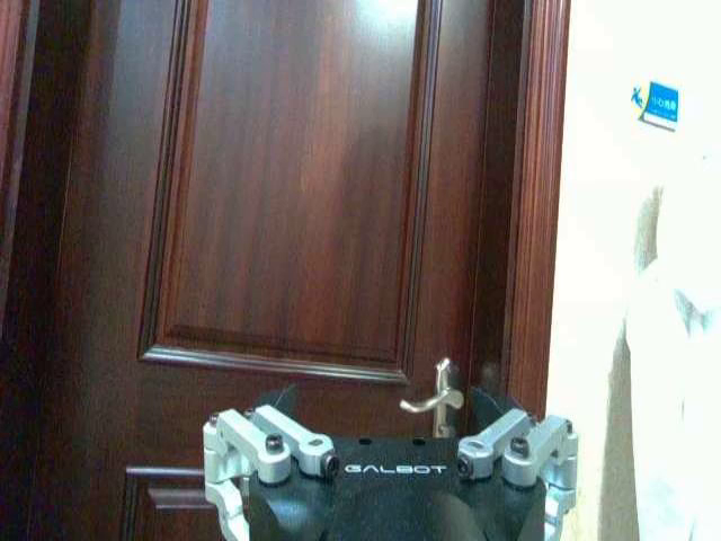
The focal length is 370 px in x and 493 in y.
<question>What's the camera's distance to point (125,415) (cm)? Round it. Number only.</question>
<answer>55</answer>
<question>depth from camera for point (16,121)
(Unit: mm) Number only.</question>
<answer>442</answer>
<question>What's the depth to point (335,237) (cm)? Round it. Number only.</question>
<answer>64</answer>
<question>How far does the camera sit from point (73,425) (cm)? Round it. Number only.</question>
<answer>53</answer>
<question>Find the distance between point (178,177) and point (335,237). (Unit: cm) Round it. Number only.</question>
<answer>26</answer>
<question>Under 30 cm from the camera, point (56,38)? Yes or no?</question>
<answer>no</answer>
